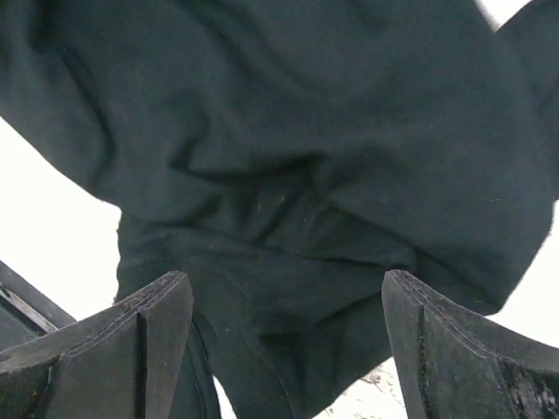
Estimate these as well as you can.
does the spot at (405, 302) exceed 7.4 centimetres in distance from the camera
Yes

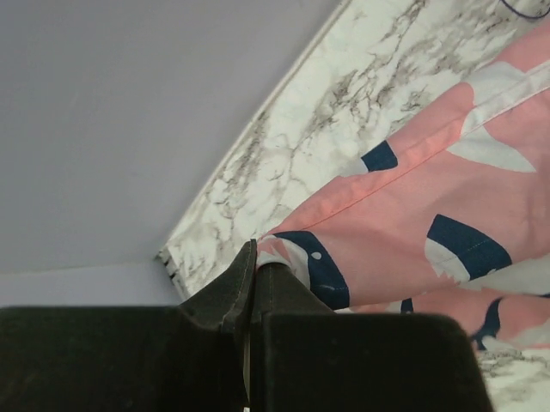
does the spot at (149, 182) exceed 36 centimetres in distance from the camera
Yes

